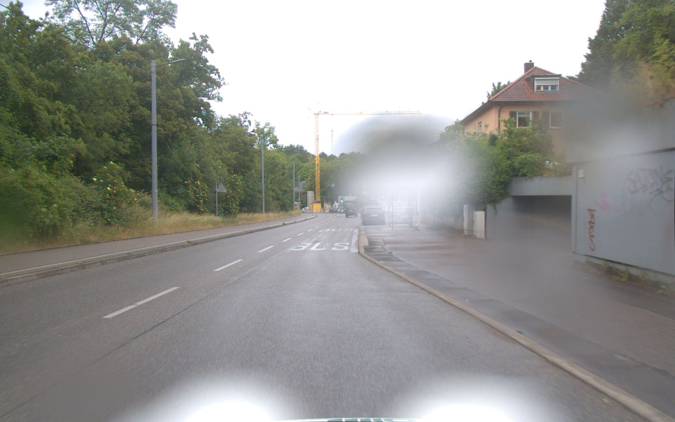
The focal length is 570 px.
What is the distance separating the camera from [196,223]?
116ft

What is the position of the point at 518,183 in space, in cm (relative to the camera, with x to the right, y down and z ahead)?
(737, -98, 2390)

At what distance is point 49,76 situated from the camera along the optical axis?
29.7 m

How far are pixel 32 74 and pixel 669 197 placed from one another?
81.6 feet

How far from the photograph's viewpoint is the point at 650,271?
33.1ft

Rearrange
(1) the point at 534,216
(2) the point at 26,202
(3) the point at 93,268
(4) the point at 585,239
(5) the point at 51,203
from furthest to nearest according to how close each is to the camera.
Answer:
1. (1) the point at 534,216
2. (5) the point at 51,203
3. (2) the point at 26,202
4. (3) the point at 93,268
5. (4) the point at 585,239

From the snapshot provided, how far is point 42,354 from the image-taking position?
5926mm

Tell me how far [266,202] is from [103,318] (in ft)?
217

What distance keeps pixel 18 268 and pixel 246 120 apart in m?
68.0

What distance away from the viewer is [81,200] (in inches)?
906

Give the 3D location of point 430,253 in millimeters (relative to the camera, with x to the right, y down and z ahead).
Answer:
(2606, 1291, 16933)

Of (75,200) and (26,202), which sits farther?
(75,200)

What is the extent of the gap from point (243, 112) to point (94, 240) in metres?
59.4

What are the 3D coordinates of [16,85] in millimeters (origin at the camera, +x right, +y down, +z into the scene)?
(-12981, -4638, 22562)

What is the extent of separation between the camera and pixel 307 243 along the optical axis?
74.4 feet

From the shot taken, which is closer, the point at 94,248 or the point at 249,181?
the point at 94,248

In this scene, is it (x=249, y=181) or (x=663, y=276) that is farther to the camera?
(x=249, y=181)

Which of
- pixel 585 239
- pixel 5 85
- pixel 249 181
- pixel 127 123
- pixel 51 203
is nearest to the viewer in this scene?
pixel 585 239

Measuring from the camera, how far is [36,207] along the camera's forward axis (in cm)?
1763

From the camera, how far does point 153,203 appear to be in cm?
3367

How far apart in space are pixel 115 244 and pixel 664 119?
1776 centimetres

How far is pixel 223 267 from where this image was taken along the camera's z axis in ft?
46.0

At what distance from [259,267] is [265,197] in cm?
6097
